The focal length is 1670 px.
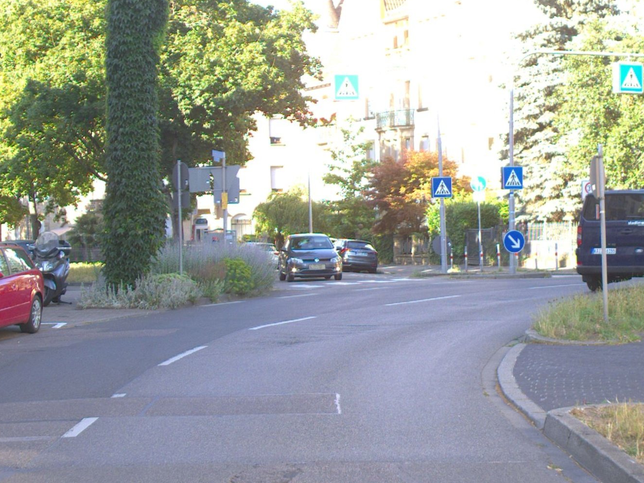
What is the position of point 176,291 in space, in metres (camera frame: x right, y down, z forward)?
(-2.79, 0.95, 31.89)

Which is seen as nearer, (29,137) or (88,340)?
(88,340)

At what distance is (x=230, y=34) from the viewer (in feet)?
184

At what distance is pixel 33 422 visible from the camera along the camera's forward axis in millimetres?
14198

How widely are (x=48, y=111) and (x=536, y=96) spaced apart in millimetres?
19081

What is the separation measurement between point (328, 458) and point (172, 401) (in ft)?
13.3

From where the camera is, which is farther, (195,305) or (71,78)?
(71,78)

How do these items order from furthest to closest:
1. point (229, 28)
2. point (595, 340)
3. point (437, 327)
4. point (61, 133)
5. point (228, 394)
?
1. point (61, 133)
2. point (229, 28)
3. point (437, 327)
4. point (595, 340)
5. point (228, 394)

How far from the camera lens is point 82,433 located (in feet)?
43.3

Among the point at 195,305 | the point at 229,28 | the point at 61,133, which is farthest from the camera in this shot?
the point at 61,133

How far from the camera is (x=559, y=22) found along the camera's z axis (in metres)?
63.6

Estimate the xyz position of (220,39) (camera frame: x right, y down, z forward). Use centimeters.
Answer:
(-337, -666, 5529)

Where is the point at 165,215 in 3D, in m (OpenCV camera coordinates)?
(-3.08, -0.49, 32.69)

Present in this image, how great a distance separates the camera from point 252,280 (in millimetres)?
35428

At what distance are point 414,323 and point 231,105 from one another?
99.6ft

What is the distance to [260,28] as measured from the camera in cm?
5368

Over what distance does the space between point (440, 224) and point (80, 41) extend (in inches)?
1130

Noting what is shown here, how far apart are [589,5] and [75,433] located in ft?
172

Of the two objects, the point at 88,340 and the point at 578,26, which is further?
the point at 578,26

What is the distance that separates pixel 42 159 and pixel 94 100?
8.74 meters

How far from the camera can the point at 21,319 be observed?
24.7m

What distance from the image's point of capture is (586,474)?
421 inches

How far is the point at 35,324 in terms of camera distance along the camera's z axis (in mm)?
25511
